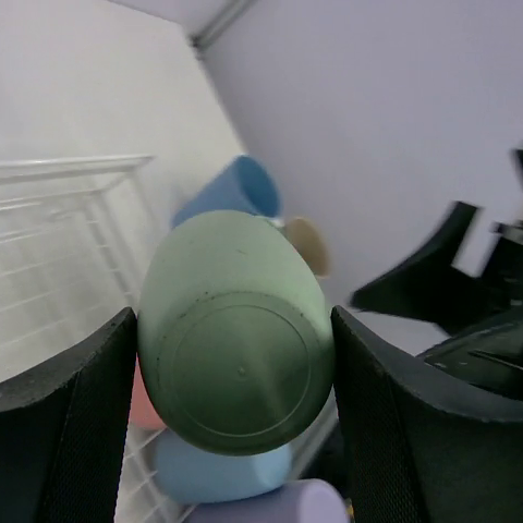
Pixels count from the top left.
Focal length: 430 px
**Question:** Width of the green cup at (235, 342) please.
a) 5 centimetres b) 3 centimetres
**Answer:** a

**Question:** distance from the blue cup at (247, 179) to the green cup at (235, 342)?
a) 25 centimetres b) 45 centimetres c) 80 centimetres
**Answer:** b

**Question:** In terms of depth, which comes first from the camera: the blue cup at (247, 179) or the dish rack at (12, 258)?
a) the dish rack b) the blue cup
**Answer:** a

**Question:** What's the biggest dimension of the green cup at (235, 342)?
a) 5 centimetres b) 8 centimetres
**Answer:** b

